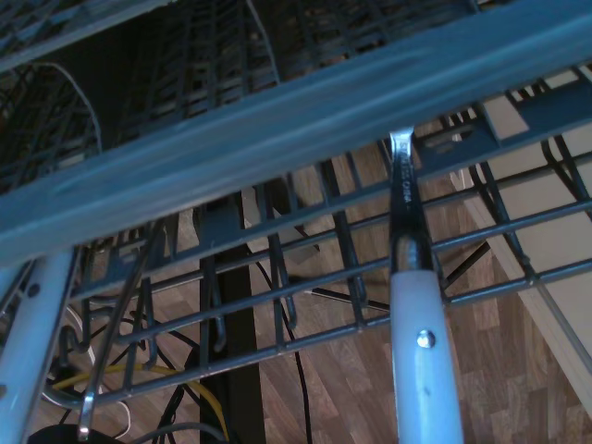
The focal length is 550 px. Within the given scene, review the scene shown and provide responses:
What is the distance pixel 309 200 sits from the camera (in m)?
1.262

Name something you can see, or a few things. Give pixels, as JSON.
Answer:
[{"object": "fork", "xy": [419, 341]}]
